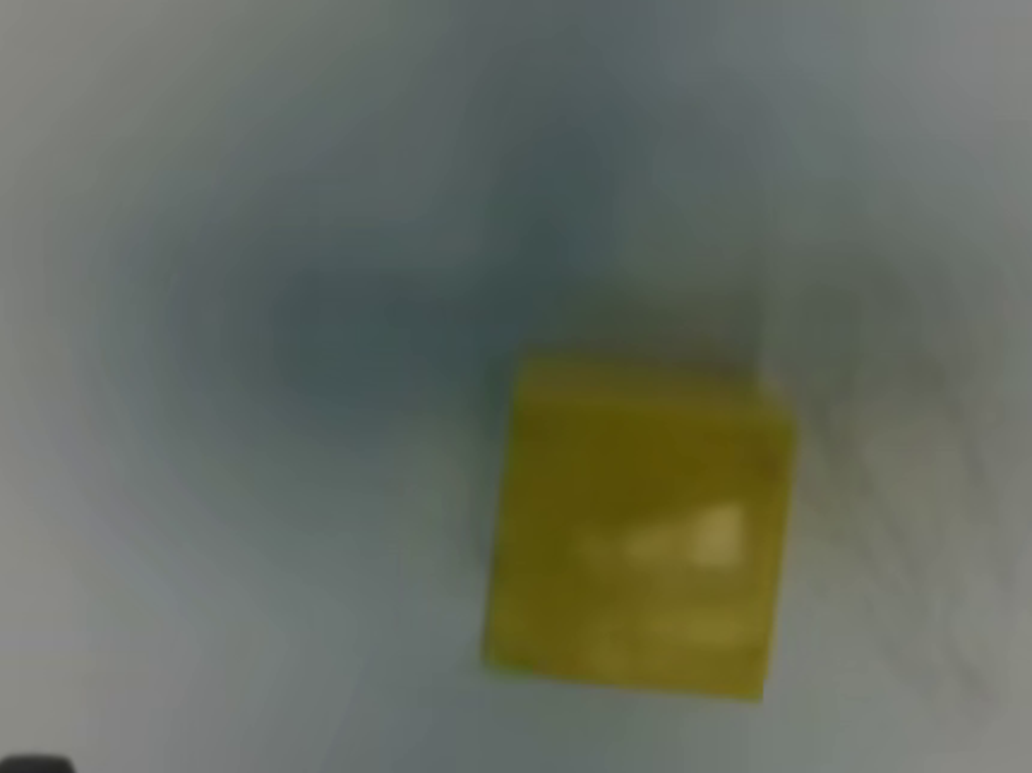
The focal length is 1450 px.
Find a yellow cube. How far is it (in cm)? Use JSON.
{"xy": [646, 476], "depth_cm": 19.8}
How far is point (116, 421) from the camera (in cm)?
24.4
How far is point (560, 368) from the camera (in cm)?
23.5
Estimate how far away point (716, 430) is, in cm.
19.8
